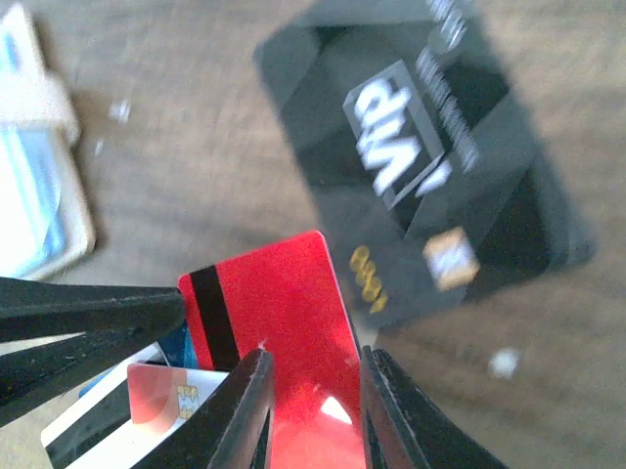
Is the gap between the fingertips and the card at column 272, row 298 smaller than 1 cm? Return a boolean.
False

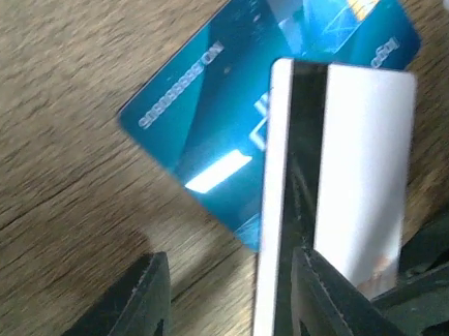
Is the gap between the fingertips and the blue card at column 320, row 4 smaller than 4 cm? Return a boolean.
False

